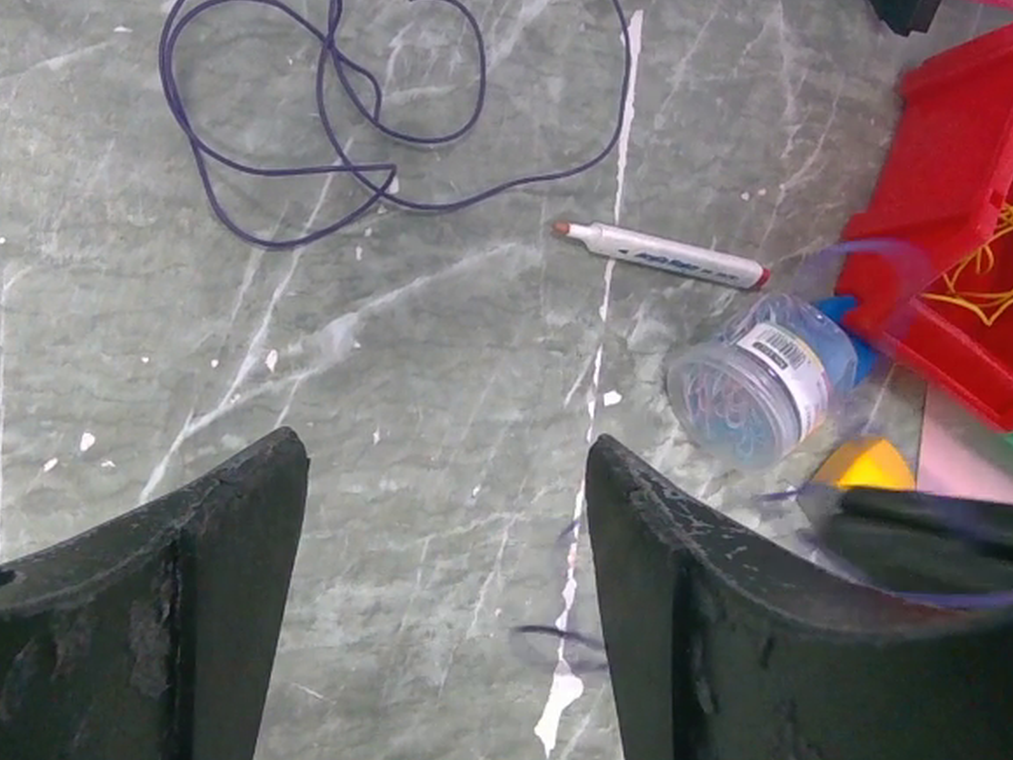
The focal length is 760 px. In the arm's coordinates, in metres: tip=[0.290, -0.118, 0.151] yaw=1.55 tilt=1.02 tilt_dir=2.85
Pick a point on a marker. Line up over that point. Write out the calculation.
Marker: at (643, 248)
Going straight down, the gripper lands at: (306, 429)
Offset right in the picture: about 0.139 m
Offset up in the picture: about 0.078 m
Picture right, in the arm's axes = (cos(yaw), sin(yaw)) = (cos(1.55), sin(1.55)) = (0.021, 1.000)
Picture up, in the arm's axes = (-sin(yaw), cos(yaw)) = (-1.000, 0.021)
Move = offset right * picture right + offset up * picture up = 0.139 * (0.021, 1.000) + 0.078 * (-1.000, 0.021) = (-0.075, 0.141) m
Goal = tip + move = (0.290, -0.118) + (-0.075, 0.141) = (0.215, 0.023) m
Length of the move = sqrt((-0.075)^2 + 0.141^2) = 0.160 m
Lined up before moving (within 0.02 m)? 0.160 >= 0.02, so no
